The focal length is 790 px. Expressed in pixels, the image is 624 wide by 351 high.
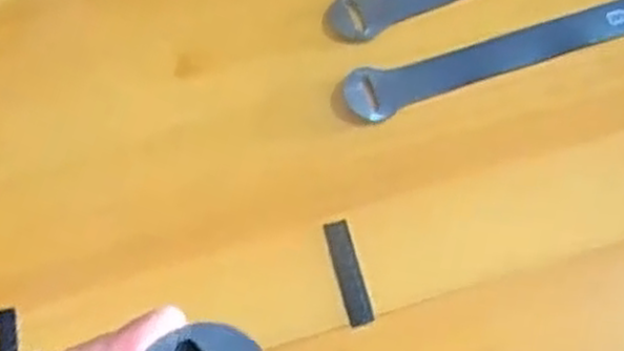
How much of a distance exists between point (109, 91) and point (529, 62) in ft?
0.669

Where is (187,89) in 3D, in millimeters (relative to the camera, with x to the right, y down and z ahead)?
(-60, -41, 387)

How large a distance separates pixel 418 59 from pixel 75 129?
0.551ft

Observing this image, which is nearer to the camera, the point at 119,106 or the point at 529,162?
the point at 529,162

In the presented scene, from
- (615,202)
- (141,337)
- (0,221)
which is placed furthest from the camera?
(0,221)

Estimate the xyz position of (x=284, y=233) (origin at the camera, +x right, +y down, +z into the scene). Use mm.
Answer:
(-12, 26, 355)

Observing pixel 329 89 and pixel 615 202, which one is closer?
pixel 615 202

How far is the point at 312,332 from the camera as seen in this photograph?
33.7 cm

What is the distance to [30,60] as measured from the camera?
15.59 inches

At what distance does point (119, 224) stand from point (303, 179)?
0.087 meters

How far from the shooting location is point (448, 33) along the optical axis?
383 millimetres

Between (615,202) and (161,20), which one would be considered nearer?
(615,202)

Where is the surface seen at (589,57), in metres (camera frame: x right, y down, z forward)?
(0.134, -0.057, 0.369)

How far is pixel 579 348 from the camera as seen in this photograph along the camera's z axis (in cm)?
32.1

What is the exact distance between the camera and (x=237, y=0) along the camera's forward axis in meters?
0.404

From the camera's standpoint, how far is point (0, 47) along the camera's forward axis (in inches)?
15.61

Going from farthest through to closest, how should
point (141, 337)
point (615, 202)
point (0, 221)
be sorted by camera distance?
point (0, 221)
point (615, 202)
point (141, 337)

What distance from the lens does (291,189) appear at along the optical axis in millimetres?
361

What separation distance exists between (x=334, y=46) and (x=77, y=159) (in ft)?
0.438

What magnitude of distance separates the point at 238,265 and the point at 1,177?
12.1cm

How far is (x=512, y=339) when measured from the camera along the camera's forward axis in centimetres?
32.6

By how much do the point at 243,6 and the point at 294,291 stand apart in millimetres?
149

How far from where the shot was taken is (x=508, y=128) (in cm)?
36.0
